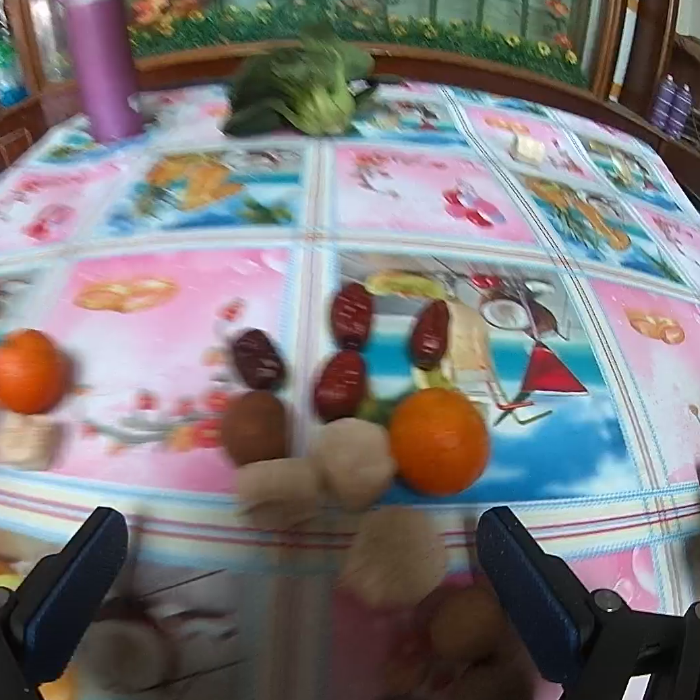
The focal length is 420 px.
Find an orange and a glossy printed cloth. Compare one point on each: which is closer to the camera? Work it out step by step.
Orange: pixel (438, 431), depth ≈ 10.9 cm
Glossy printed cloth: pixel (628, 359), depth ≈ 15.6 cm
Comparison: 10.9 < 15.6
Closer to the camera: orange
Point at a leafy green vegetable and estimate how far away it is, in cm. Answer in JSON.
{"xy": [299, 88], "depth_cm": 25.8}
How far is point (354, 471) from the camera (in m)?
0.12
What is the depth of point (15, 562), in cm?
10.9
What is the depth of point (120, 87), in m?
0.29
